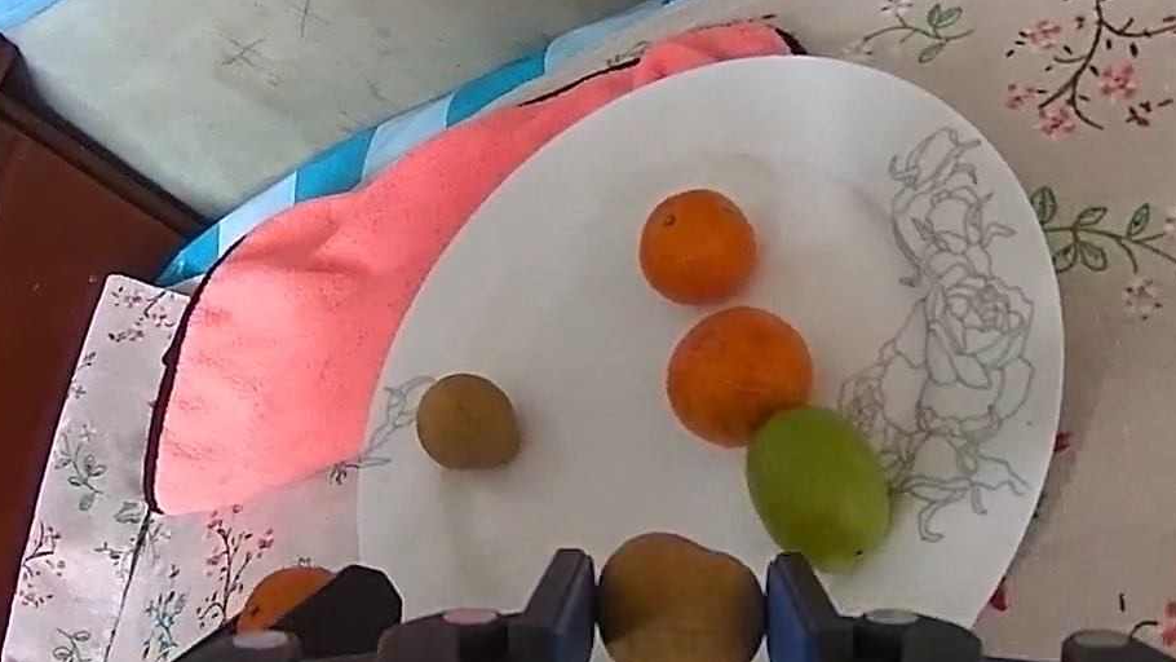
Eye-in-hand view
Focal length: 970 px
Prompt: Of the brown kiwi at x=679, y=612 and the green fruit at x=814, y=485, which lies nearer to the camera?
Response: the brown kiwi

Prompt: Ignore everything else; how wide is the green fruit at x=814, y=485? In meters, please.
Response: 0.03m

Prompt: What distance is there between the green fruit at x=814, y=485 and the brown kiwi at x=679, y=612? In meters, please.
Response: 0.07m

